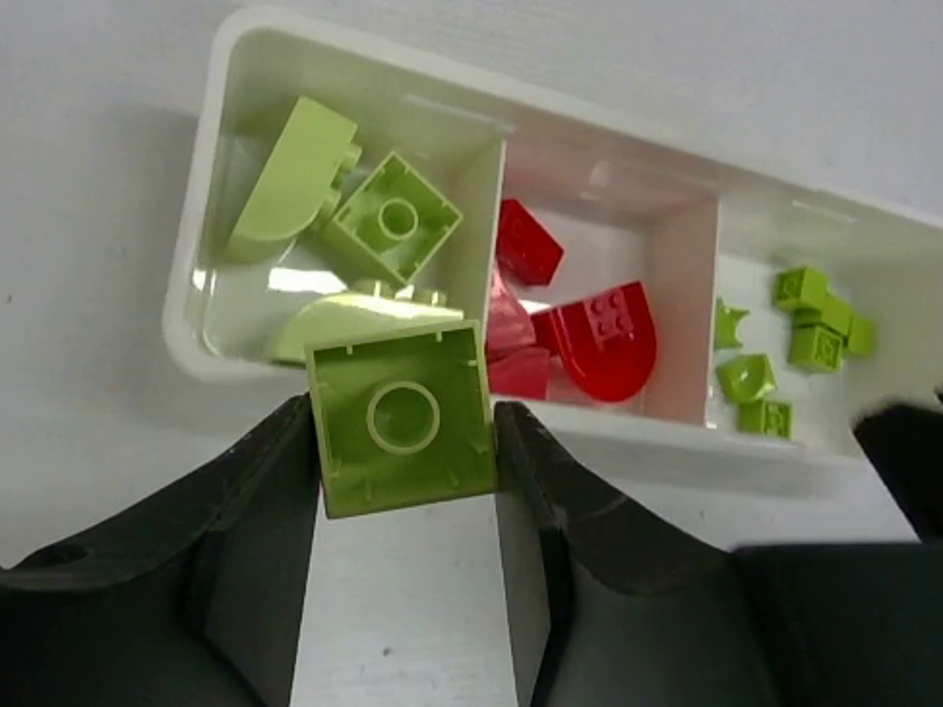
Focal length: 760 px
### If the only one of the green lego @ <399, 401> and the lime green brick @ <814, 343> left unmoved is the one nearest the lens, is the green lego @ <399, 401> left unmoved?
[A] no [B] yes
B

### Which direction word would mislead someone about where the green lego @ <399, 401> is relative to the lime green brick @ <814, 343>, left or right?
[A] right [B] left
A

### To bring the green lego @ <399, 401> horizontally closer to the lime green brick @ <814, 343>, is moving it leftward in the image the wrong way?
[A] no [B] yes
B

### Would the lime green brick @ <814, 343> take up more of the picture if it were relocated to the green lego @ <399, 401>'s position?
[A] yes [B] no
A

